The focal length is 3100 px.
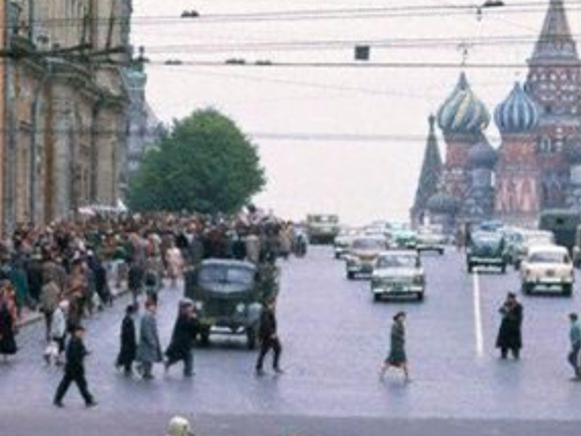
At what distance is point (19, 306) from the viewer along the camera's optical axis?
210ft

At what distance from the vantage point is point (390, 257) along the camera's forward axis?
78.4 metres

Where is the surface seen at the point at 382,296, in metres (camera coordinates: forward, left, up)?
(76.16, -2.25, -1.93)

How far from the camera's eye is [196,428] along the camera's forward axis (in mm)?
41839

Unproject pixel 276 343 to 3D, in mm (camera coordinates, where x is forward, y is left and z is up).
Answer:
(53129, 244, -2151)

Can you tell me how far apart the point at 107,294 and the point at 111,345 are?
1167 cm

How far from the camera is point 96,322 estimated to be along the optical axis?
216 feet

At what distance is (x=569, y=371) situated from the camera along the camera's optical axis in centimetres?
5566

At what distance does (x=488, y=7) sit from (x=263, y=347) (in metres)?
11.9

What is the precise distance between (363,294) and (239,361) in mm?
23355

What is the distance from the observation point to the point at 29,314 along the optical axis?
65.7 meters

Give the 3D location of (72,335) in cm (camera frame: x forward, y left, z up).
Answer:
(4526, 319, -171)

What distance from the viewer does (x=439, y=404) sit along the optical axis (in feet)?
158

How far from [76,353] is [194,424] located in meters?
3.27

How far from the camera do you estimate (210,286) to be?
6044 centimetres

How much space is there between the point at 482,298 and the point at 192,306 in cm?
2789

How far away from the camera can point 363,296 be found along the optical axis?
78.9 metres
